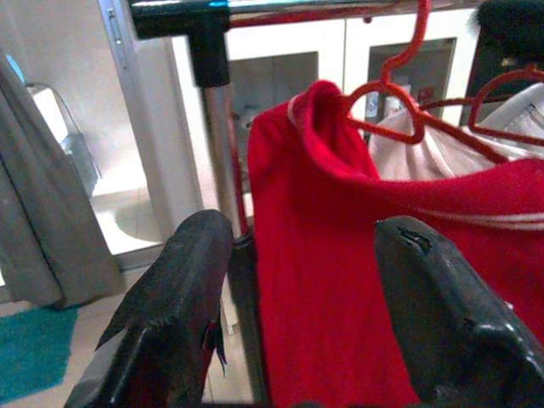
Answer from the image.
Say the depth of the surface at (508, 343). 57 mm
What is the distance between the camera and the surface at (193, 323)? 67 mm
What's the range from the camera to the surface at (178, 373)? 64 mm
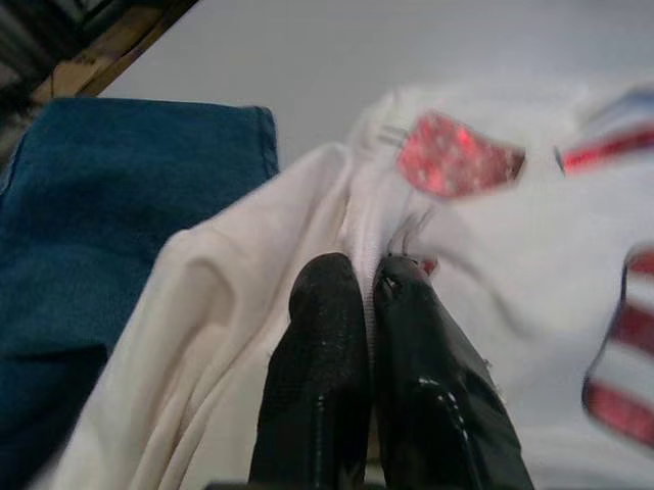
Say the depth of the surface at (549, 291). 114 mm
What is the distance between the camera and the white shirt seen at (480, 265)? 123 mm
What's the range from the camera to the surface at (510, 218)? 136 mm
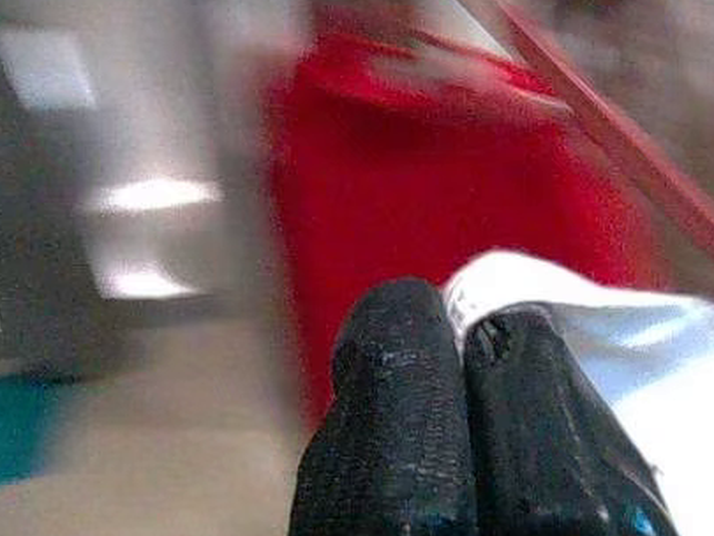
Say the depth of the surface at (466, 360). 78 mm
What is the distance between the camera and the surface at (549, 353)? 73 mm
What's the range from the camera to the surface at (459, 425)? 66 mm
